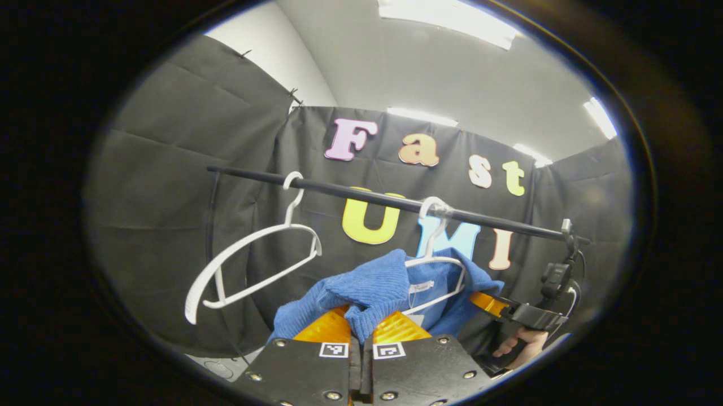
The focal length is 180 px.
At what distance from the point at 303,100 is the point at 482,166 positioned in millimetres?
1448

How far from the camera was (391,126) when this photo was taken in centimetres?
100.5

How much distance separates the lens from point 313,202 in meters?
0.952

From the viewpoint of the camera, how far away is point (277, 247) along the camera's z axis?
90.0cm

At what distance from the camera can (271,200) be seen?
0.948 m

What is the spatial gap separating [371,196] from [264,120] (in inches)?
43.27

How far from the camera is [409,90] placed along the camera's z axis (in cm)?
189.0

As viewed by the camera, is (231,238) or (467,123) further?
(467,123)

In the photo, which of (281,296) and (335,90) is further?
(335,90)

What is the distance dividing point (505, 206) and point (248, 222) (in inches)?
62.30

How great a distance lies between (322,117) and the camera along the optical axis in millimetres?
1054

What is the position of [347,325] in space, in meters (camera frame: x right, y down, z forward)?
(-0.008, 0.088, 0.092)

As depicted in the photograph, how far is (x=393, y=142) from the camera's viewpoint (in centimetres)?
99.5

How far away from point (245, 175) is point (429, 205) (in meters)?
0.328

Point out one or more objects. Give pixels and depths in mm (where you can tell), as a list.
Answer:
- white hanger (430, 247)
- black rail (361, 194): 257 mm

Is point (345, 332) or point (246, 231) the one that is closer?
point (345, 332)

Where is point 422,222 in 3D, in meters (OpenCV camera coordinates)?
(0.321, 0.098, 0.888)

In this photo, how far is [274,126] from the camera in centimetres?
101.2
